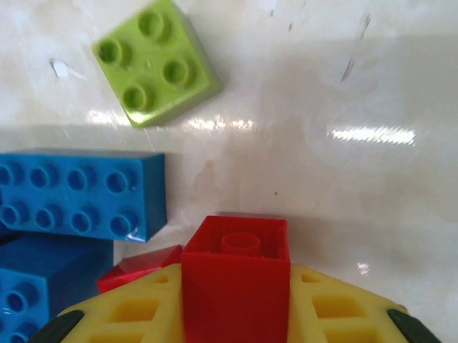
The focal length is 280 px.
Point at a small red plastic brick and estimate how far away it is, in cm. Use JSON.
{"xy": [236, 264], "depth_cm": 7.8}
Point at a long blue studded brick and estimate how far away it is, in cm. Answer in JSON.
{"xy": [99, 194], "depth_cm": 10.3}
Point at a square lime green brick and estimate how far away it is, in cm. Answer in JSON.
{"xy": [153, 60], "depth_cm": 9.0}
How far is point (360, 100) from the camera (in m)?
0.099
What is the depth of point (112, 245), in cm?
12.9
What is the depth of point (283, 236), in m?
0.092
